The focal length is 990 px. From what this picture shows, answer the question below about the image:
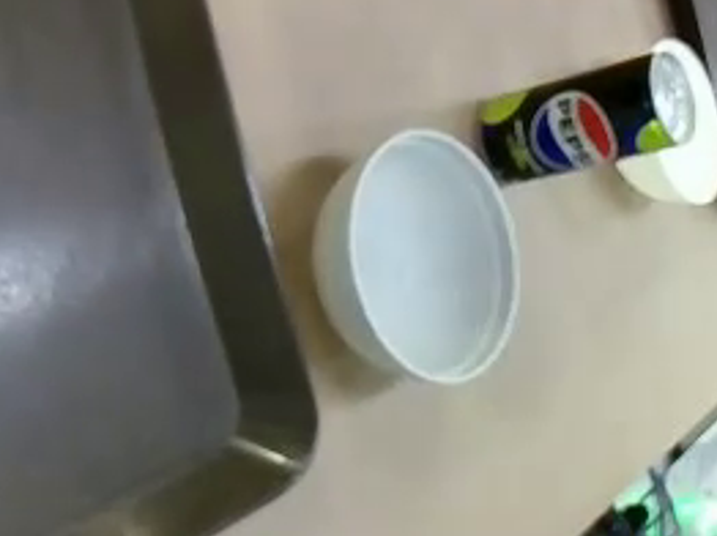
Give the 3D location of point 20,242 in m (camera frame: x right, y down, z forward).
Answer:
(-0.126, -0.010, 0.357)

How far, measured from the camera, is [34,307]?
35.8 cm

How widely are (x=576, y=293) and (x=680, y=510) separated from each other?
0.42 meters

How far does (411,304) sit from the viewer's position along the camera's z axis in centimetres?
46.5

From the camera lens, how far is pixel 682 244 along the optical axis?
68.4 cm

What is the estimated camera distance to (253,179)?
0.40 meters

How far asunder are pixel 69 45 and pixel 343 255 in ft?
0.46

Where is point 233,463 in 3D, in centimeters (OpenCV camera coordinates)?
(-5.3, 8.1, 40.7)

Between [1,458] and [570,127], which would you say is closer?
[1,458]

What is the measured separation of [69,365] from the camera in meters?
0.37

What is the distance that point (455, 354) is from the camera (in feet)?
1.52

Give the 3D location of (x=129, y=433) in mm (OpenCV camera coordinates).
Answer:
(-91, 65, 383)

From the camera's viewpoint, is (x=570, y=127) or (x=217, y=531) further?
(x=570, y=127)

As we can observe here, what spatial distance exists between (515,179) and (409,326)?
123 mm

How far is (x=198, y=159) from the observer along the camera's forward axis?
1.322 feet

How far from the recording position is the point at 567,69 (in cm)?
60.9

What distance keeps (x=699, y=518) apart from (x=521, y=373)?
463 mm

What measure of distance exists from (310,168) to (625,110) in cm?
15.6

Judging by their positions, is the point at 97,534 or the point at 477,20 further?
the point at 477,20

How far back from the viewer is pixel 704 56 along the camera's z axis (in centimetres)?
70.5

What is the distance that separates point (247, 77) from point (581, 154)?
0.582 ft
